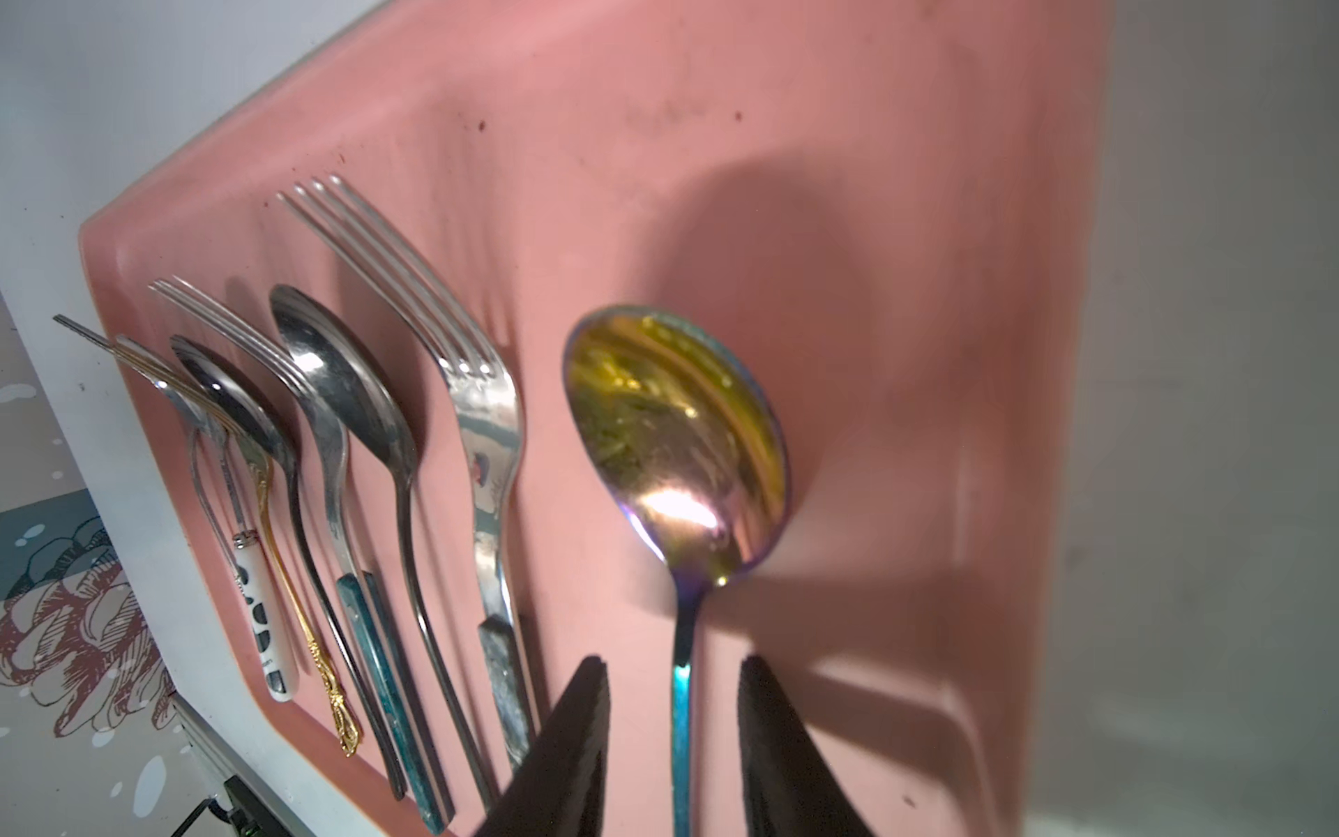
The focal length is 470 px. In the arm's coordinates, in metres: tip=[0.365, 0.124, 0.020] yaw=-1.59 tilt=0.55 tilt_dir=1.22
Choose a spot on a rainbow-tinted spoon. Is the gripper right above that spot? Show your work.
Rainbow-tinted spoon: at (678, 434)
Going straight down, the gripper lands at: (683, 666)
Error right in the picture ≈ 0.004 m
Error up in the picture ≈ 0.052 m
Picture right, in the arm's axes = (cos(yaw), sin(yaw)) = (cos(-1.59), sin(-1.59)) = (-0.019, -1.000)
Picture up, in the arm's axes = (-sin(yaw), cos(yaw)) = (1.000, -0.019)
Move = error right × picture right + error up × picture up = 0.004 × (-0.019, -1.000) + 0.052 × (1.000, -0.019) = (0.052, -0.005) m
Goal = tip + move = (0.365, 0.124) + (0.052, -0.005) = (0.417, 0.119) m
Length of the move = √(0.052² + (-0.005)²) = 0.052 m
Lined up (within 0.02 m)? 0.052 ≥ 0.02, so no
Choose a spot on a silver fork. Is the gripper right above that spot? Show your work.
Silver fork: at (486, 420)
Going straight down, the gripper lands at: (683, 666)
Error right in the picture ≈ -0.054 m
Error up in the picture ≈ 0.042 m
Picture right, in the arm's axes = (cos(yaw), sin(yaw)) = (cos(-1.59), sin(-1.59)) = (-0.019, -1.000)
Picture up, in the arm's axes = (-sin(yaw), cos(yaw)) = (1.000, -0.019)
Move = error right × picture right + error up × picture up = -0.054 × (-0.019, -1.000) + 0.042 × (1.000, -0.019) = (0.043, 0.053) m
Goal = tip + move = (0.365, 0.124) + (0.043, 0.053) = (0.408, 0.177) m
Length of the move = √(0.043² + 0.053²) = 0.068 m
Lined up (within 0.02 m)? 0.068 ≥ 0.02, so no
